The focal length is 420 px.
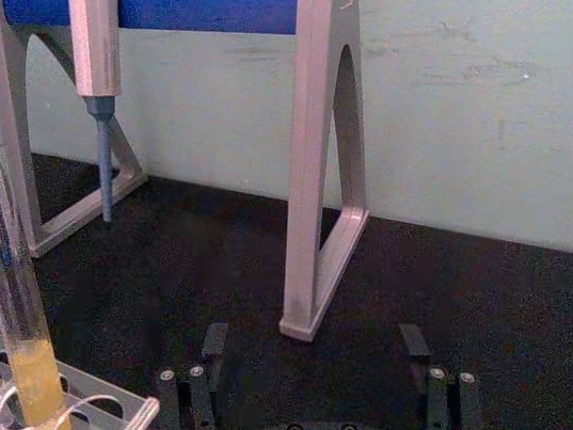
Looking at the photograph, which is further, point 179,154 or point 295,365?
point 179,154

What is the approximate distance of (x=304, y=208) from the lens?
273 mm

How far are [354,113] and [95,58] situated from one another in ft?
0.612

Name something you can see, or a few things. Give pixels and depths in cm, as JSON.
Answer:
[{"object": "test tube", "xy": [9, 267], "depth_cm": 18.5}]

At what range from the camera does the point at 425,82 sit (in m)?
0.350

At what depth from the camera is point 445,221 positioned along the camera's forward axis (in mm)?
412

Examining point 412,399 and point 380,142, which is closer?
point 412,399

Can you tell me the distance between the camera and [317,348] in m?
0.305

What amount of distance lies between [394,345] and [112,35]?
29.1 cm

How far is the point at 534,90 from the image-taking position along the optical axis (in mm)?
322

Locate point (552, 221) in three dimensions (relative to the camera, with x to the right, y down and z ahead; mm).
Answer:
(239, 6, 370)

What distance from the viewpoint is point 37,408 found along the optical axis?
0.202 meters

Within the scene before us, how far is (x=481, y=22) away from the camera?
1.020ft

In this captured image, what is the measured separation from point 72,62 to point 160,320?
0.849 feet

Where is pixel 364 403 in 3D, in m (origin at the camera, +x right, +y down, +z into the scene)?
(0.050, 0.120, 0.269)

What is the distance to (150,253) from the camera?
1.329ft

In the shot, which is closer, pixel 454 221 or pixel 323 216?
pixel 454 221

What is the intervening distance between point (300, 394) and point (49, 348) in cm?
15.3
